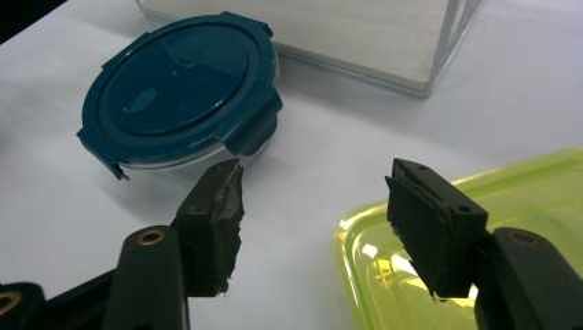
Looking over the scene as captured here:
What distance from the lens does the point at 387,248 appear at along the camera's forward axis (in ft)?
0.641

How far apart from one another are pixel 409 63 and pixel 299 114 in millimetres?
104

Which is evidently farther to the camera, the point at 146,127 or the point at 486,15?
the point at 486,15

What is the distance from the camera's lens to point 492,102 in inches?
9.34

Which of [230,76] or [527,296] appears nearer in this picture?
[527,296]

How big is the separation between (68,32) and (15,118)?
0.531 ft

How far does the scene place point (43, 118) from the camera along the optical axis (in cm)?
33.3

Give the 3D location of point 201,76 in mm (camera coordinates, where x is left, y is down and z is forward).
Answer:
(64, -64, 215)

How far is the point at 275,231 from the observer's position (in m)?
0.216

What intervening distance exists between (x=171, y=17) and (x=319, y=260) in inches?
13.99

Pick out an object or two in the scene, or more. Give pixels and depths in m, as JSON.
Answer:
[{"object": "yellow-green container lid", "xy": [528, 205], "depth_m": 0.193}]

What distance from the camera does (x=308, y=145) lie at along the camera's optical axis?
250 mm

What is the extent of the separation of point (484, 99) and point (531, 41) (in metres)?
0.081

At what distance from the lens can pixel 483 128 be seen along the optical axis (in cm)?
22.7

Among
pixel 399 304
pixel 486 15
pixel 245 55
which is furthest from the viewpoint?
pixel 486 15

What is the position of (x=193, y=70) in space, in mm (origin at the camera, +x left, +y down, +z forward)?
(72, -69, 220)

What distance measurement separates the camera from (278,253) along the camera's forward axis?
0.208m

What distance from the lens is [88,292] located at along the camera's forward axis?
61 mm
